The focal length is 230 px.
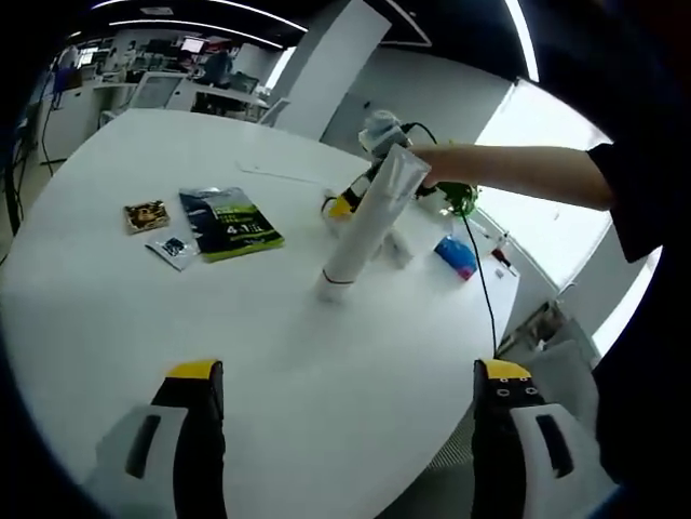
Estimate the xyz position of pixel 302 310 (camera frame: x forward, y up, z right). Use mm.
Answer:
(240, -56, -51)

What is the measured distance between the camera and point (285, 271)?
0.271 m

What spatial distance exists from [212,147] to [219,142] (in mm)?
68

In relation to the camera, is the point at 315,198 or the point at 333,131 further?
the point at 333,131

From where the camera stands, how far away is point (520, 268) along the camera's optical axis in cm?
185.5

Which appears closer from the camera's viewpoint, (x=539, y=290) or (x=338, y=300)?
(x=338, y=300)

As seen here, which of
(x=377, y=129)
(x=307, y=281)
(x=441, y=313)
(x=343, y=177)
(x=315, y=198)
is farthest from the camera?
(x=343, y=177)

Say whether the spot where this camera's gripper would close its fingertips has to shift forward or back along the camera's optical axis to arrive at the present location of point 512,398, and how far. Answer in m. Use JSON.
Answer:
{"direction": "back", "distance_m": 0.064}

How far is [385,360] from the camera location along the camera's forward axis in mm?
241

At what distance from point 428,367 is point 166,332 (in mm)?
295

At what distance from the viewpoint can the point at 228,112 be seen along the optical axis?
8.221ft

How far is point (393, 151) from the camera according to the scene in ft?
0.564

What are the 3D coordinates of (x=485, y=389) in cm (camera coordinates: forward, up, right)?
(7.4, -5.6, 5.8)

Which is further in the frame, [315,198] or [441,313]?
[315,198]

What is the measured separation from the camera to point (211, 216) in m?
0.266

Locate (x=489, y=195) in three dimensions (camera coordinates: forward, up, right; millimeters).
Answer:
(2087, 699, 1525)

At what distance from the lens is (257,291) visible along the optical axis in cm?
22.7

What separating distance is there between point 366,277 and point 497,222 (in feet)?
7.689

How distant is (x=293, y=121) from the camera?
248.3 centimetres

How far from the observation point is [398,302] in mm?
343

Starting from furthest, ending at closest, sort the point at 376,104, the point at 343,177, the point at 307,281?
1. the point at 376,104
2. the point at 343,177
3. the point at 307,281

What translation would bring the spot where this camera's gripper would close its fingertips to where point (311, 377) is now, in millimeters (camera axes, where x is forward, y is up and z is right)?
(59, -56, -32)

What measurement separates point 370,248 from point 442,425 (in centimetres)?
22.2

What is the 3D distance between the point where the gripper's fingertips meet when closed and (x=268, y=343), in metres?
0.101

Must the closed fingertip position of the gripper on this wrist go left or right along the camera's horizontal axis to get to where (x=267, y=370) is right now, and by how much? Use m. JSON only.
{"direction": "left", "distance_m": 0.068}

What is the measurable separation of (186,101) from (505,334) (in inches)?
155.04

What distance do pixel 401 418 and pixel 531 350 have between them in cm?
218.9
